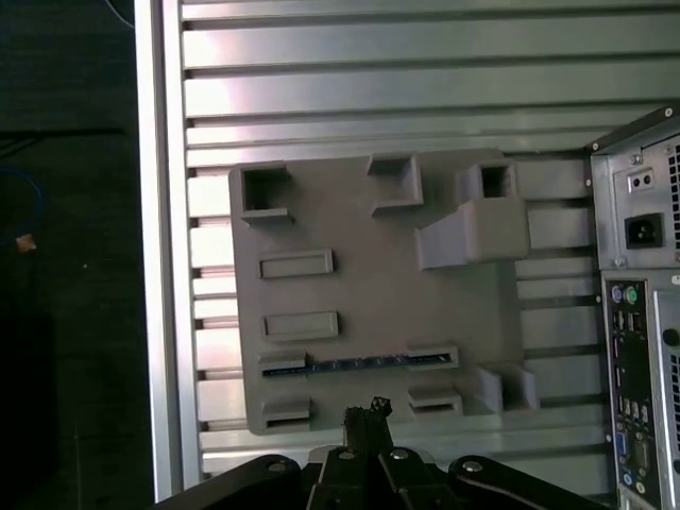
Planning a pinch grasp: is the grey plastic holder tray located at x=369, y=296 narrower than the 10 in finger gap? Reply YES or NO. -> YES
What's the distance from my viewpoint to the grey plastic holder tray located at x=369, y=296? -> 12.7 in
